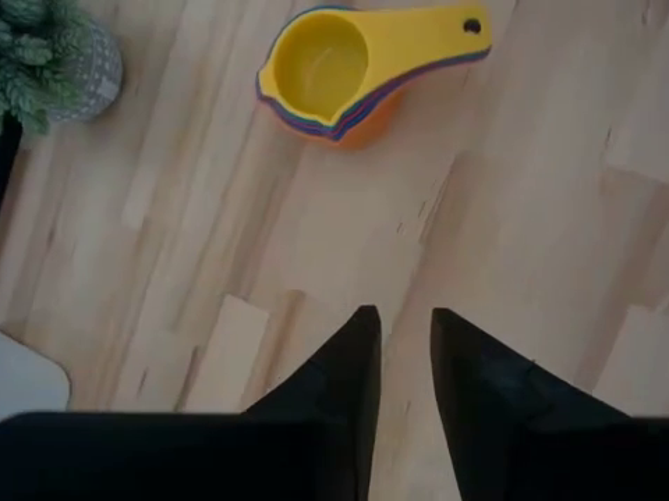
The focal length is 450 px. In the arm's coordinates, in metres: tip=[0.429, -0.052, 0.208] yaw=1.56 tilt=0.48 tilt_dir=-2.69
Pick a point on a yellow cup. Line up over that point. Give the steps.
Yellow cup: at (349, 53)
Spot straight below the gripper: (457, 306)
Error right in the picture ≈ -0.062 m
Error up in the picture ≈ 0.160 m
Picture right, in the arm's axes = (cos(yaw), sin(yaw)) = (cos(1.56), sin(1.56)) = (0.011, 1.000)
Picture up, in the arm's axes = (-sin(yaw), cos(yaw)) = (-1.000, 0.011)
Move = error right × picture right + error up × picture up = -0.062 × (0.011, 1.000) + 0.160 × (-1.000, 0.011) = (-0.161, -0.060) m
Target = tip + move = (0.429, -0.052) + (-0.161, -0.060) = (0.268, -0.112) m
Length of the move = √((-0.161)² + (-0.060)²) = 0.172 m
Lined up already (within 0.02 m)? 0.172 ≥ 0.02, so no
